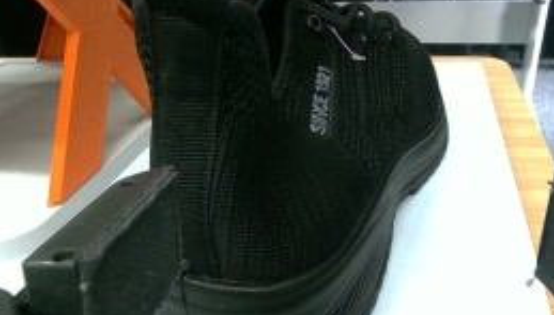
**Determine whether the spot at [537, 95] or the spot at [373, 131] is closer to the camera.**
the spot at [373, 131]

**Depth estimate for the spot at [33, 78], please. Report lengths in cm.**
roughly 44.5cm

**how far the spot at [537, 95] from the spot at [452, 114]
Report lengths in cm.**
roughly 169.0cm

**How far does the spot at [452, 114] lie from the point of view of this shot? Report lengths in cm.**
roughly 32.1cm

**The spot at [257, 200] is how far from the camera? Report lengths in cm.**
roughly 14.2cm

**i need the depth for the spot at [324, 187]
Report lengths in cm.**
roughly 16.3cm

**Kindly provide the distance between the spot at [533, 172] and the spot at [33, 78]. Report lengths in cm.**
roughly 42.5cm

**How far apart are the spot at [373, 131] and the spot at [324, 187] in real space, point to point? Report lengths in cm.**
roughly 4.9cm

